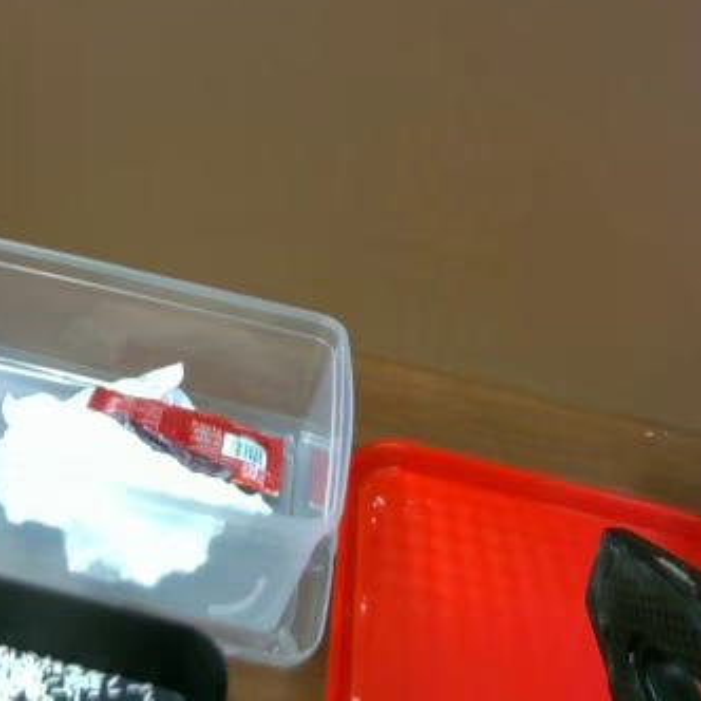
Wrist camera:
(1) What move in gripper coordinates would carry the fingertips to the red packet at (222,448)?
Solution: 2.6 centimeters to the left, then 20.1 centimeters down, then 29.9 centimeters forward
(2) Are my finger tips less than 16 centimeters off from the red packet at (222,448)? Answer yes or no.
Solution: No
